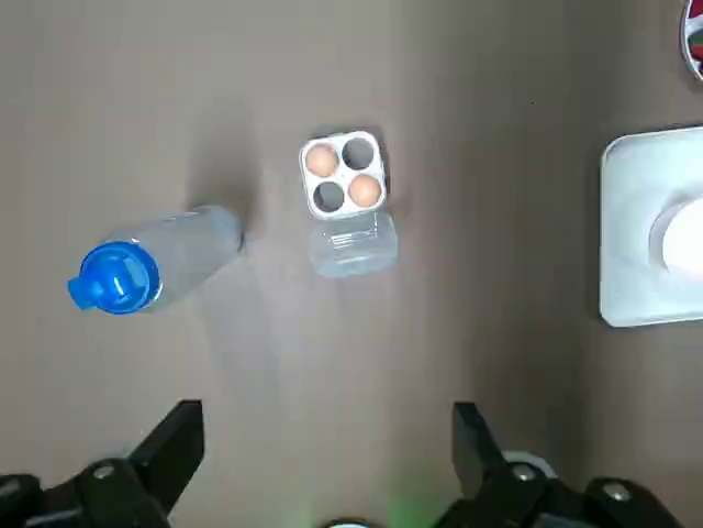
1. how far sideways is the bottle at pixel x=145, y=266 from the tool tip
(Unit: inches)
left by 6.8
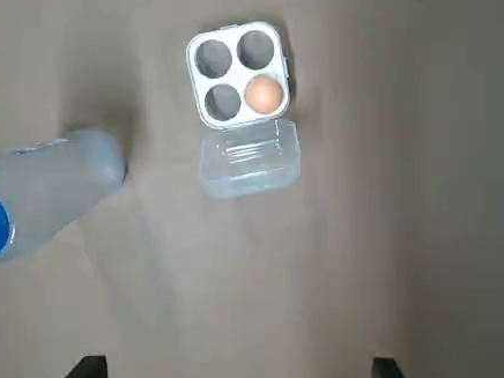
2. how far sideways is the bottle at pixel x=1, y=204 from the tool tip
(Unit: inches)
left by 7.5
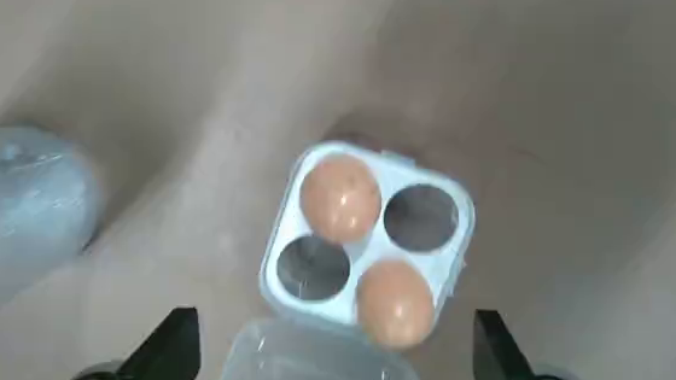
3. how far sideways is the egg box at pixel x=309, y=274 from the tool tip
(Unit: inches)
left by 1.0
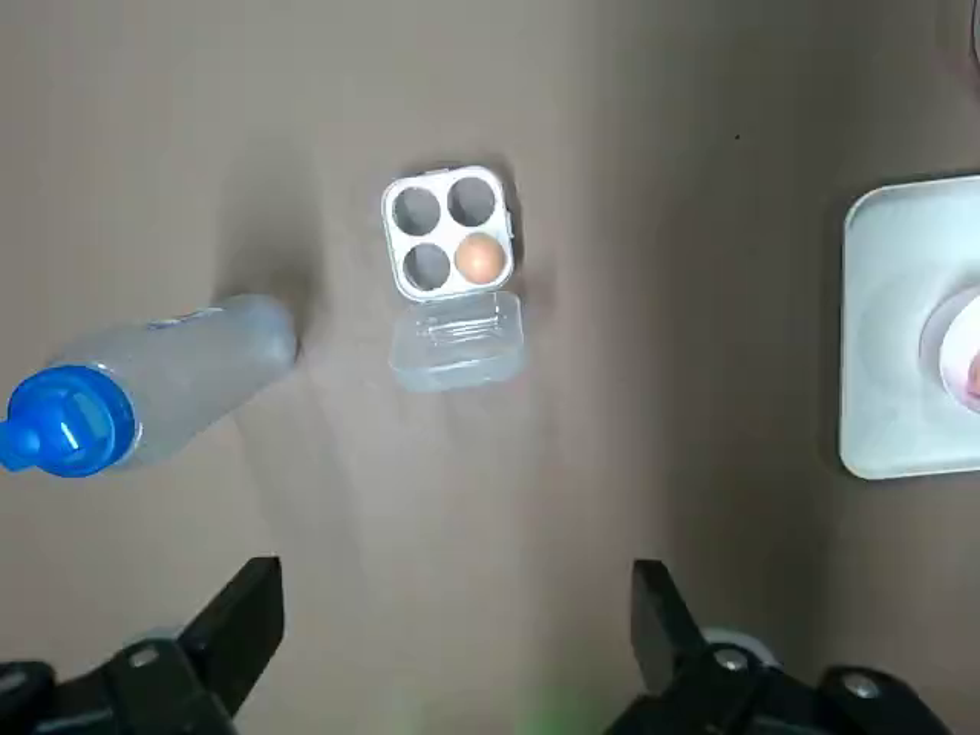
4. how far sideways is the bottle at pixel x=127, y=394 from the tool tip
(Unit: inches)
left by 7.9
